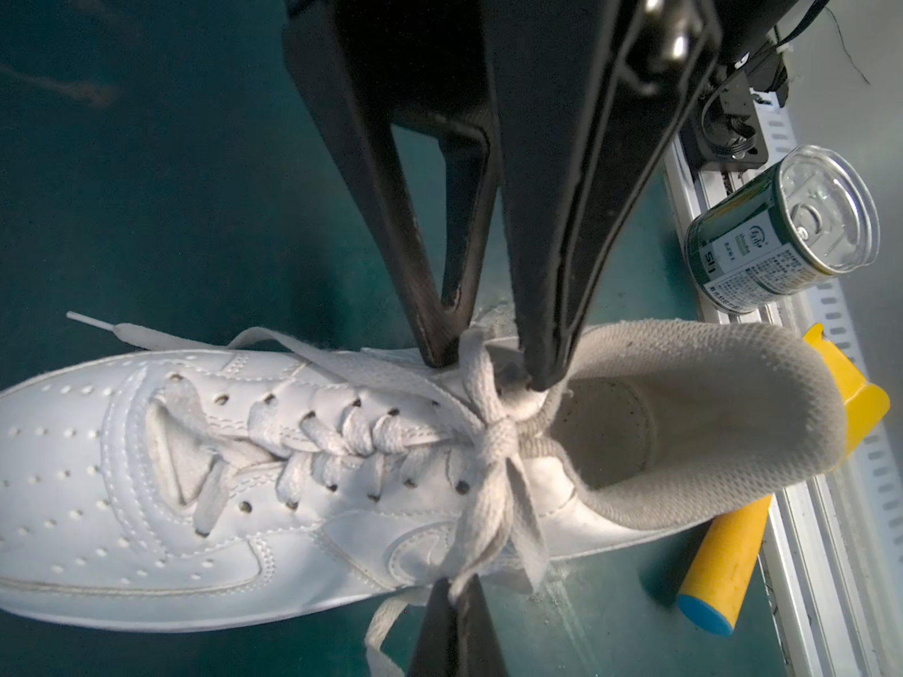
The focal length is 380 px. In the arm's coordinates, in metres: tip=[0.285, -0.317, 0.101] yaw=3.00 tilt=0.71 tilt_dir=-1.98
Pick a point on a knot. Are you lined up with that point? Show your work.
Knot: pixel (497, 432)
Where the gripper would land if it went straight down: (437, 572)
Error right in the picture ≈ 0.009 m
Error up in the picture ≈ 0.036 m
Picture right, in the arm's axes = (cos(yaw), sin(yaw)) = (cos(3.00), sin(3.00)) = (-0.990, 0.141)
Picture up, in the arm's axes = (-sin(yaw), cos(yaw)) = (-0.141, -0.990)
Move = error right × picture right + error up × picture up = 0.009 × (-0.990, 0.141) + 0.036 × (-0.141, -0.990) = (-0.014, -0.034) m
Goal = tip + move = (0.285, -0.317) + (-0.014, -0.034) = (0.271, -0.351) m
Distance to move = √((-0.014)² + (-0.034)²) = 0.037 m
Lined up (within 0.02 m)? 0.037 ≥ 0.02, so no
